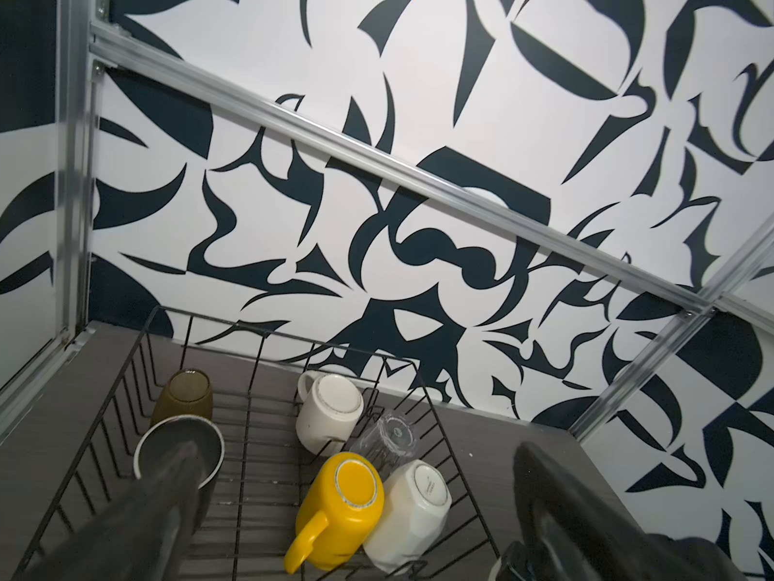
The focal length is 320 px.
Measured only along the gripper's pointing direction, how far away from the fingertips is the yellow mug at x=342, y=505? roughly 13.7 cm
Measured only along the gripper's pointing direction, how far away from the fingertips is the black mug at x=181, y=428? roughly 17.4 cm
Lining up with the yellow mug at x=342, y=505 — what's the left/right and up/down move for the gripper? 0.8 cm left, 25.7 cm down
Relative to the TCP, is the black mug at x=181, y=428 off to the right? no
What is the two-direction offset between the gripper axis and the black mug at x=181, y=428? 17.7 cm left, 19.5 cm down
